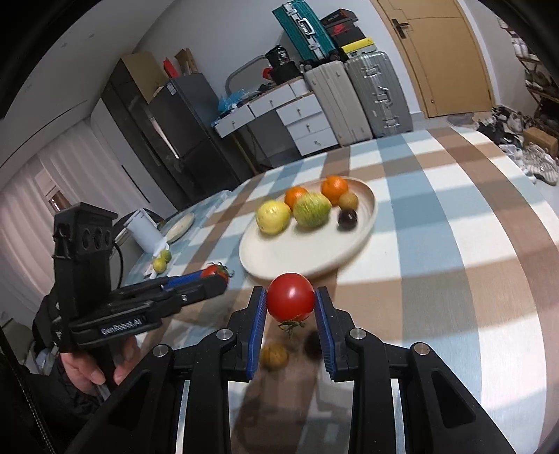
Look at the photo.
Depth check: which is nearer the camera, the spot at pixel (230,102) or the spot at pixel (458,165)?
spot at pixel (458,165)
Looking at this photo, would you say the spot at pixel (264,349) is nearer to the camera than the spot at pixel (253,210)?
Yep.
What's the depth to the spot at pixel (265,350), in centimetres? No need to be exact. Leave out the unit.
17
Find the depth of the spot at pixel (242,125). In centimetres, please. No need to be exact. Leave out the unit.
165
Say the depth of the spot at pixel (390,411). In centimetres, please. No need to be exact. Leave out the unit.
4
